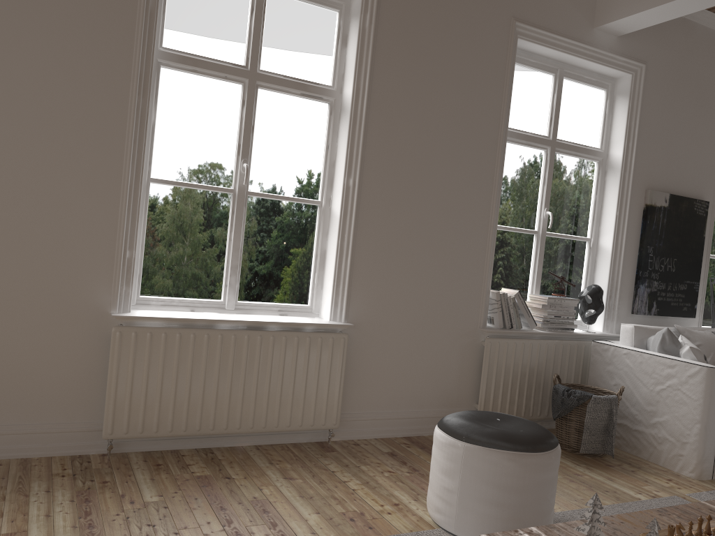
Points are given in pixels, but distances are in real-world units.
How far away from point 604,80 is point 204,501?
3863 mm

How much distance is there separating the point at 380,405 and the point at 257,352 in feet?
2.85

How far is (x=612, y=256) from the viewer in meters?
4.44

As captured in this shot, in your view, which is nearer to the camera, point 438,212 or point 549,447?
point 549,447

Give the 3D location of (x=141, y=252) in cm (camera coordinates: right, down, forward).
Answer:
(-110, -8, 314)

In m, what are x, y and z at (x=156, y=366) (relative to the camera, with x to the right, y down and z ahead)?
(-0.96, 0.47, 2.95)

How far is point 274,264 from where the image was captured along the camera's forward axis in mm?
3480

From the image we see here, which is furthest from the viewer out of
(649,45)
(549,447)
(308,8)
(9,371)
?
(649,45)

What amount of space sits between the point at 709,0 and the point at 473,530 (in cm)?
324

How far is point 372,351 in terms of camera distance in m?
3.57

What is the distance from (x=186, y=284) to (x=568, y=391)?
2.29 m

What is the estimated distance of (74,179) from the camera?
280 cm

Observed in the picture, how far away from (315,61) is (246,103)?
50 cm

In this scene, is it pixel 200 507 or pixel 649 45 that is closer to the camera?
pixel 200 507

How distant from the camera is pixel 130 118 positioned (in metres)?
2.88

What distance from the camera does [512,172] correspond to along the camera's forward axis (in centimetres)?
420

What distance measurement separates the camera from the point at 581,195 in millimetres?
4502

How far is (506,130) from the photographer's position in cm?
392

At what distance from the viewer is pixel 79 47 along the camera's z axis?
277cm

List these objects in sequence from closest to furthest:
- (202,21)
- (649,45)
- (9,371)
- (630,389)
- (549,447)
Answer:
(549,447) → (9,371) → (202,21) → (630,389) → (649,45)

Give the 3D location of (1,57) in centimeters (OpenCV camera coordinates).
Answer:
(-152, -90, 264)

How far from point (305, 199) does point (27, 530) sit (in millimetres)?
2067

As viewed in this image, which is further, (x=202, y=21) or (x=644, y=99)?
(x=644, y=99)
